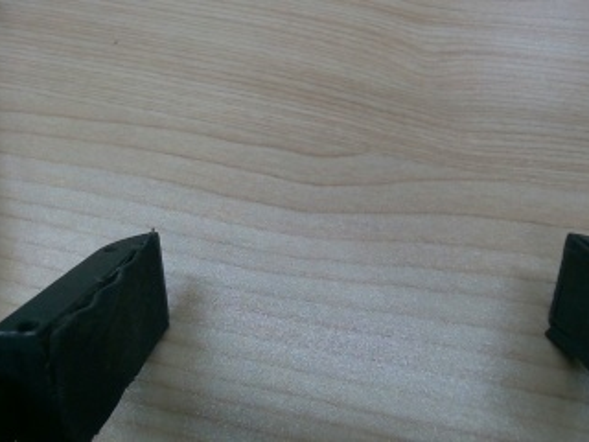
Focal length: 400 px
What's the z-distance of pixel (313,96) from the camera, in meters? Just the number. 0.129
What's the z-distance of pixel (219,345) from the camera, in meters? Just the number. 0.097
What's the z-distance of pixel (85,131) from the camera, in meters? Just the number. 0.129
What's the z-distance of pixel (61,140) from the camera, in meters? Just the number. 0.128
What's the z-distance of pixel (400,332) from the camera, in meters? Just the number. 0.095
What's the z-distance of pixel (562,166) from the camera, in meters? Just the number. 0.112
